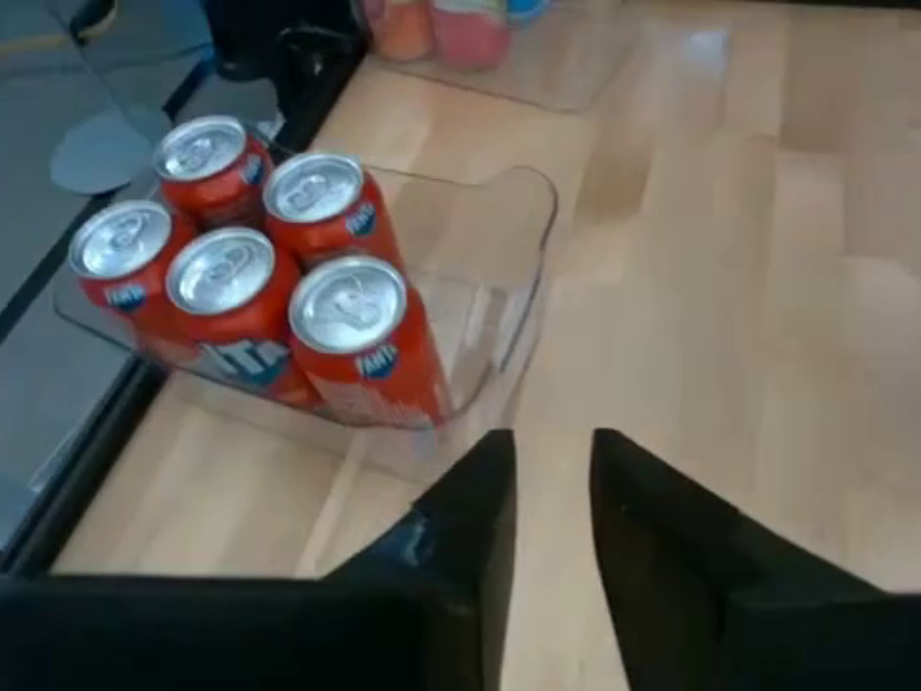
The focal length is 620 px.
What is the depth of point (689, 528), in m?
0.07
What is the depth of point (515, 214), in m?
0.47
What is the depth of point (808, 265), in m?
0.42
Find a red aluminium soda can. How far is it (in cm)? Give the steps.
Location: (231, 279)
Opposite edges: (224, 230), (250, 389)
Size in the image = sqrt((250 - 224)^2 + (389 - 230)^2) = 161 px
Physical size ≈ 8.4 cm
Depth = focal length * physical size / size in the image = 620 * 8.4 / 161 = 32.3 cm
